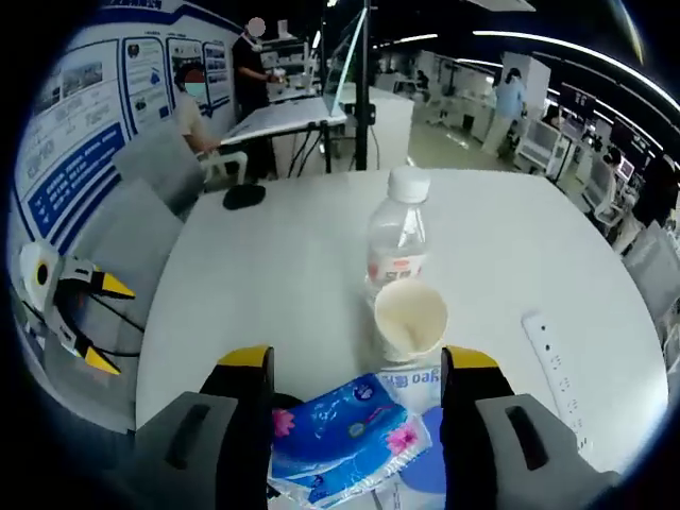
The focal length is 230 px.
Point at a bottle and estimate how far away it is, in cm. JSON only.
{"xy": [397, 241], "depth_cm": 18.5}
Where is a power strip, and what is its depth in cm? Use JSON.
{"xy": [537, 335], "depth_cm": 22.8}
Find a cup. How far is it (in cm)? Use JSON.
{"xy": [409, 312], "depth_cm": 19.7}
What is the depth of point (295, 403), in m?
0.18
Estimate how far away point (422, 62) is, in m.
3.36
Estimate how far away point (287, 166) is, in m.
1.78
